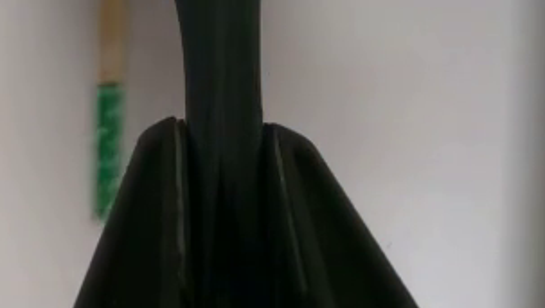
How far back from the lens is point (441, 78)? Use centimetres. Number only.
33.2

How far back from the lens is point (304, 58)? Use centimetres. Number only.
32.6

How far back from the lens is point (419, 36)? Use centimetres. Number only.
33.0

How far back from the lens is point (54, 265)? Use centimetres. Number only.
31.3

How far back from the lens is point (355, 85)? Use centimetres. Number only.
32.9

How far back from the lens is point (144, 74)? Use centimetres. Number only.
32.4

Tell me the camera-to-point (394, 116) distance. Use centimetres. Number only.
33.2

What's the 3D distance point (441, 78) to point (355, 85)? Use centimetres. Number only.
4.5

